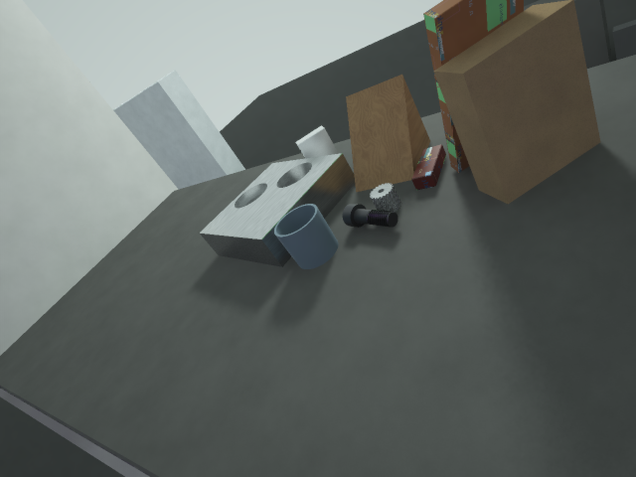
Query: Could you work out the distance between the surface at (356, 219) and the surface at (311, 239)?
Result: 5.6 centimeters
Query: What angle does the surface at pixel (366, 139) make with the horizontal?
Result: 48 deg
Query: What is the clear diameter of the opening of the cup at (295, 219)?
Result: 4.7 centimeters
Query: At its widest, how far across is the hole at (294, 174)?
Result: 5.4 centimeters
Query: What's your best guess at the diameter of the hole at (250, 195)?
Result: 5.4 centimeters
